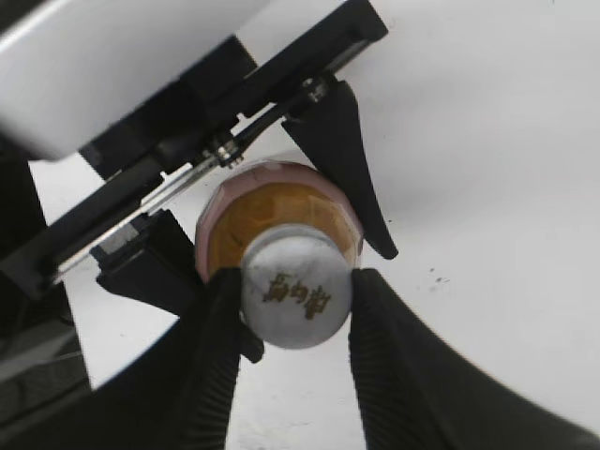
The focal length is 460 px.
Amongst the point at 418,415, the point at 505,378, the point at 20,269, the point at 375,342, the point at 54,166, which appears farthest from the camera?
the point at 505,378

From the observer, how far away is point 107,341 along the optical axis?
1.063ft

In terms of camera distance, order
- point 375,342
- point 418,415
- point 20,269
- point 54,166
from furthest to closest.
point 54,166 > point 20,269 > point 375,342 > point 418,415

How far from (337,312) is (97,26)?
75mm

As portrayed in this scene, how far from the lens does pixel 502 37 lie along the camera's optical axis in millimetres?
322

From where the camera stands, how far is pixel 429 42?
0.320 metres

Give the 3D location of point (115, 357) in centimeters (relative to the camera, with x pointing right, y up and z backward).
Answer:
(-13.1, -10.6, -32.6)

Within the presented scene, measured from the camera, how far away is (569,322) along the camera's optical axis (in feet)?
1.159

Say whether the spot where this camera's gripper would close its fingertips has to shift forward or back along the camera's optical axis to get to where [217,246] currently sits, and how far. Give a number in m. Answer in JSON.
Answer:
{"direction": "forward", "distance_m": 0.021}

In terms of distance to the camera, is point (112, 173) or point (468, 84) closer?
point (112, 173)

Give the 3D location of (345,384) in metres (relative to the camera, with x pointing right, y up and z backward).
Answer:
(0.032, -0.132, -0.343)

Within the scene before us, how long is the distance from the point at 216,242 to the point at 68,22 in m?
0.082

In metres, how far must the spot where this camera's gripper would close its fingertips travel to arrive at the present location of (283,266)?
0.018

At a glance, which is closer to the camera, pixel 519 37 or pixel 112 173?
pixel 112 173

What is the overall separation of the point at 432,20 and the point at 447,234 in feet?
0.495

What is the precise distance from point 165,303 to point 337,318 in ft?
0.231

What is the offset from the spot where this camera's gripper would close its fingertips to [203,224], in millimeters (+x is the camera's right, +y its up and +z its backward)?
(-31, 20, -27)

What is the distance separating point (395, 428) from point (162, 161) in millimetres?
90

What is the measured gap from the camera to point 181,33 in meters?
0.078

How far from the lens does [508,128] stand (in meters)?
0.332

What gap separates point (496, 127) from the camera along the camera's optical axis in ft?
1.086

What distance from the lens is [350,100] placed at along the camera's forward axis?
15.0 cm

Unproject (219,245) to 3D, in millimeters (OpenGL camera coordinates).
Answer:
(-25, -12, -142)

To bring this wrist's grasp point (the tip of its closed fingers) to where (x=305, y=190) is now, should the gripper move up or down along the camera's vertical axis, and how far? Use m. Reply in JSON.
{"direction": "up", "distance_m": 0.031}

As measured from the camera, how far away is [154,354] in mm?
80

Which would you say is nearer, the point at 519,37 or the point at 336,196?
the point at 336,196
